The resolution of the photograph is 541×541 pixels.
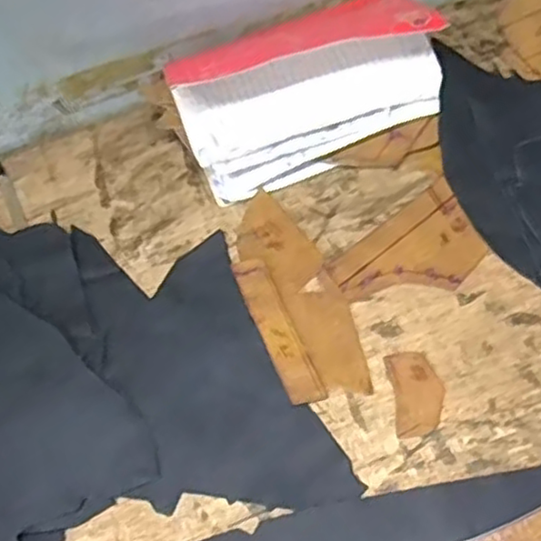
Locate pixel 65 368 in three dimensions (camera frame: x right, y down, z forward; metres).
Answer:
(-0.136, 0.069, 0.488)

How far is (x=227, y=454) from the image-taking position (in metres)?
0.448

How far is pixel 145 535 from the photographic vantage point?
429mm

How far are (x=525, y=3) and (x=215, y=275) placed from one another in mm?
345

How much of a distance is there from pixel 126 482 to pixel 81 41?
0.340 m

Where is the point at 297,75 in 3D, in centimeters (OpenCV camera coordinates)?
(2.4, -14.4, 54.3)

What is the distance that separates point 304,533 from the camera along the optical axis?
0.409 meters

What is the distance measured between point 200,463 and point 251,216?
0.190 meters

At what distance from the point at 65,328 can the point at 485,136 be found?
0.341 metres

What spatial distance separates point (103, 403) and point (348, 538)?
0.186 metres

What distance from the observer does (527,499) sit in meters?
0.393

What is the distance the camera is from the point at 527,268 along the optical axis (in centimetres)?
47.5

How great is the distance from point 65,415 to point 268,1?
1.201ft

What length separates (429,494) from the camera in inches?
16.14

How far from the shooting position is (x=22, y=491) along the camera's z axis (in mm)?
450

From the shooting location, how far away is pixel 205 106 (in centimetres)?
54.0

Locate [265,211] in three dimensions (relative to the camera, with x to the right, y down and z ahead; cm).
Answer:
(-0.1, -4.2, 53.7)

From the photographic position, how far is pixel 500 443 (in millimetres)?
416
